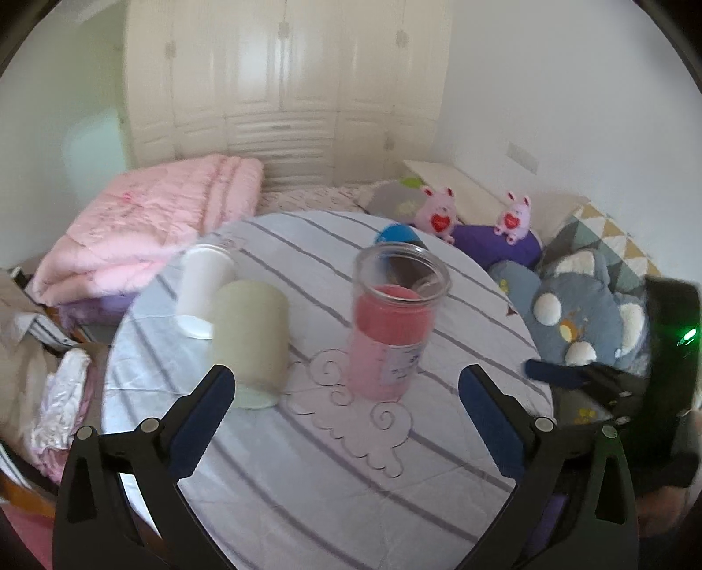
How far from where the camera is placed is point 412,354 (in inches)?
7.75

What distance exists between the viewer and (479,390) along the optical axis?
88 mm

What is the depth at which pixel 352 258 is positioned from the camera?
39.4 centimetres

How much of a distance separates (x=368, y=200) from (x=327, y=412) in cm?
130.1

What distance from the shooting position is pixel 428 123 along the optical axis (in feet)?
5.690

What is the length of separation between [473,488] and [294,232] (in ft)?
1.381

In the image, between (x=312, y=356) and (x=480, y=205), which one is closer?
(x=312, y=356)

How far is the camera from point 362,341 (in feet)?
0.649

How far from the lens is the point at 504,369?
26.8 centimetres

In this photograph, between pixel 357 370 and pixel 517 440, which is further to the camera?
pixel 357 370

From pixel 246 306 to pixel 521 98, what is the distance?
1.541 m

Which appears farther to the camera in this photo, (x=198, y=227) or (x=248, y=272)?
(x=198, y=227)

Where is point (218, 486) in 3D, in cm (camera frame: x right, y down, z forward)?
(-10.8, 16.6, 15.7)

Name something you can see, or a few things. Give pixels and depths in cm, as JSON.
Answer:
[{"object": "white label", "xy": [400, 364], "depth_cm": 20.1}, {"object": "cream cup", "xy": [252, 343], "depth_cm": 20.8}, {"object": "white paper cup", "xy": [201, 286], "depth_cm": 25.5}, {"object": "round striped table", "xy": [307, 462], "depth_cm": 18.8}]

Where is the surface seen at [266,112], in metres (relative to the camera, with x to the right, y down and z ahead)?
(-0.559, -1.169, 1.498)

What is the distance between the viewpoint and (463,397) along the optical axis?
0.100m

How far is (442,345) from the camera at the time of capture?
0.955 feet

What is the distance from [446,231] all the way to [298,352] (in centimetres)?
56.8
